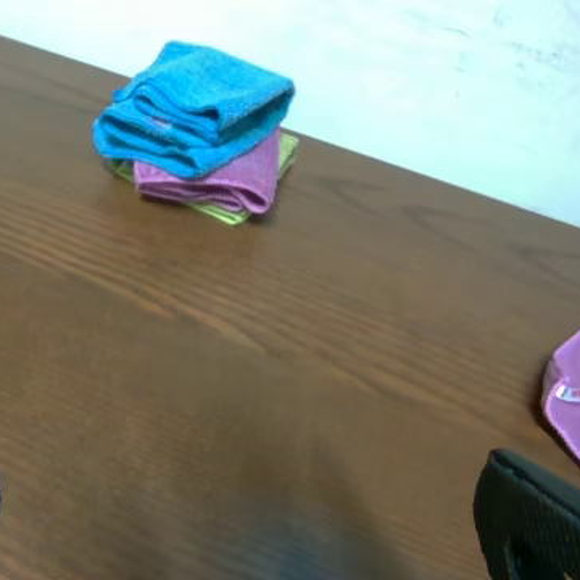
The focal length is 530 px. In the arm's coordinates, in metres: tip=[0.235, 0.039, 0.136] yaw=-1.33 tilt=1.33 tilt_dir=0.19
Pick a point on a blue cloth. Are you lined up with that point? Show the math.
Blue cloth: at (202, 105)
Where the gripper would land if lowered vertically: below the picture
Error right in the picture ≈ -0.011 m
Error up in the picture ≈ 0.330 m
Picture right, in the arm's axes = (cos(yaw), sin(yaw)) = (cos(-1.33), sin(-1.33)) = (0.238, -0.971)
Picture up, in the arm's axes = (-sin(yaw), cos(yaw)) = (0.971, 0.238)
Move = error right × picture right + error up × picture up = -0.011 × (0.238, -0.971) + 0.330 × (0.971, 0.238) = (0.318, 0.089) m
New position = tip + move = (0.235, 0.039) + (0.318, 0.089) = (0.553, 0.128) m
Distance to move = √(0.318² + 0.089²) = 0.330 m
Lined up (within 0.02 m)? 0.330 ≥ 0.02, so no
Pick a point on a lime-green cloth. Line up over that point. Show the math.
Lime-green cloth: at (120, 166)
Where the gripper would land if lowered vertically: below the picture
Error right in the picture ≈ -0.067 m
Error up in the picture ≈ 0.344 m
Picture right, in the arm's axes = (cos(yaw), sin(yaw)) = (cos(-1.33), sin(-1.33)) = (0.238, -0.971)
Picture up, in the arm's axes = (-sin(yaw), cos(yaw)) = (0.971, 0.238)
Move = error right × picture right + error up × picture up = -0.067 × (0.238, -0.971) + 0.344 × (0.971, 0.238) = (0.318, 0.147) m
New position = tip + move = (0.235, 0.039) + (0.318, 0.147) = (0.553, 0.186) m
Distance to move = √(0.318² + 0.147²) = 0.350 m
Lined up before moving (within 0.02 m)? 0.350 ≥ 0.02, so no
